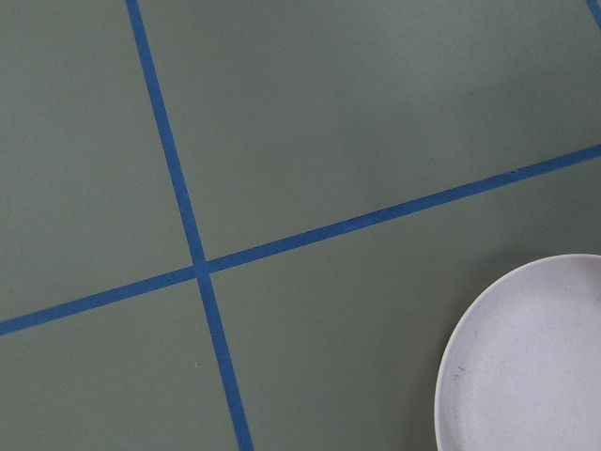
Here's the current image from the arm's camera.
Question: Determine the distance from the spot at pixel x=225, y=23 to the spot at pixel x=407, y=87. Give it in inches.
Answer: Best guess: 6.6 inches.

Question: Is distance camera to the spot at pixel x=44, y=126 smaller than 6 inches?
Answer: no

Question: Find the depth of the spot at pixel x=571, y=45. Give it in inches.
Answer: Maybe 15.3 inches.

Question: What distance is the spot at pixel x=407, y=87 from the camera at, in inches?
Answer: Roughly 14.8 inches from the viewpoint.

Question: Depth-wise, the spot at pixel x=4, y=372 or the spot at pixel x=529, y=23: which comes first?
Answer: The closer one is the spot at pixel x=4, y=372.

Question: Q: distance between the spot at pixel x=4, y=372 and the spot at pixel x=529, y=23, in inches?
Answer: The distance is about 20.4 inches.

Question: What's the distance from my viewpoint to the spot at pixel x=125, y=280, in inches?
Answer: Approximately 13.2 inches.

